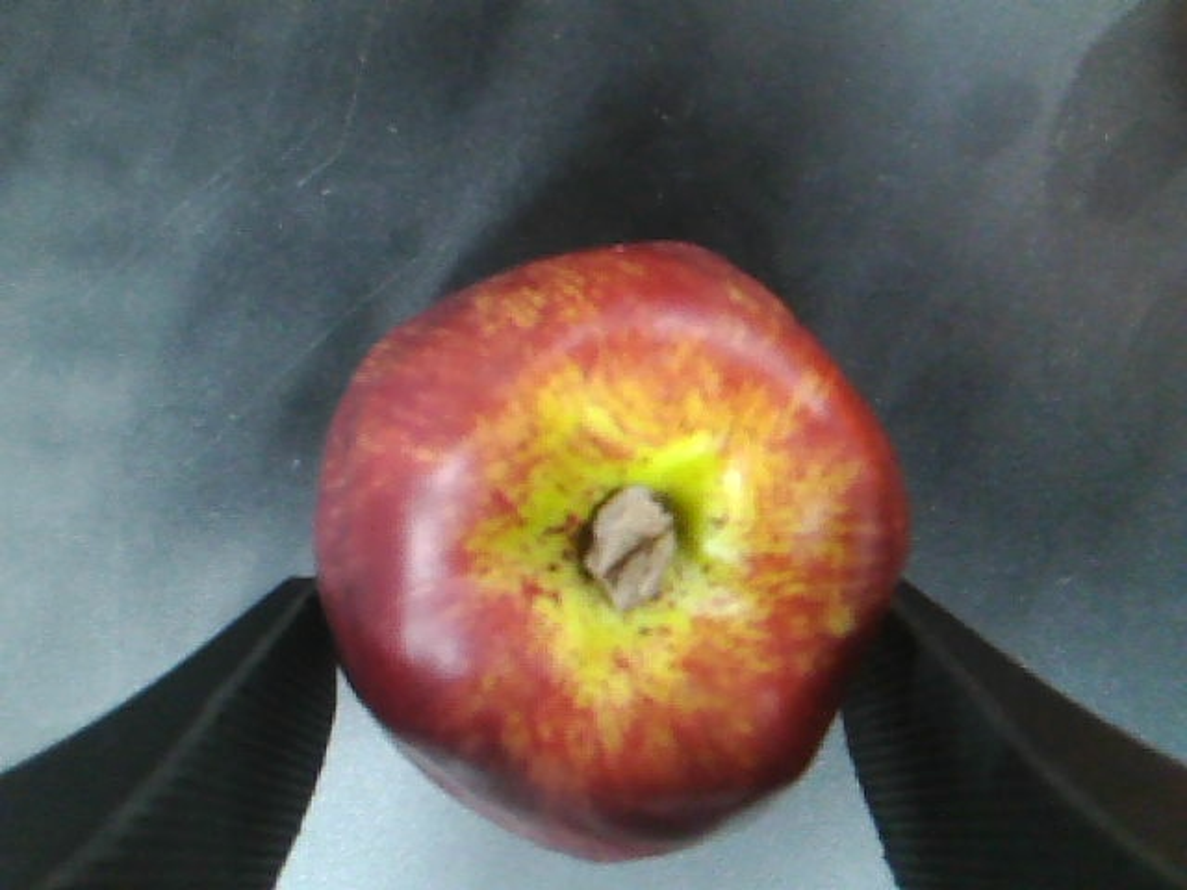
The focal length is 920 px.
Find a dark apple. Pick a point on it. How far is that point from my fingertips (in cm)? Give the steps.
Where the fingertips would meet: pixel (596, 645), depth ≈ 12.0 cm
Dark apple: pixel (612, 508), depth ≈ 9.8 cm
Ahead = object depth − fingertip depth = 9.8 − 12.0 = -2.2 cm
Right of the fingertips ≈ 0.2 cm
Down from the fingertips ≈ -2.0 cm
Total distance = √(ahead² + right² + down²) = √((-2.2)² + 0.2² + (-2.0)²) = 3.0 cm
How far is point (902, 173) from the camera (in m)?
0.169
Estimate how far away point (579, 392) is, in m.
0.097
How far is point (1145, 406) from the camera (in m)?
0.166
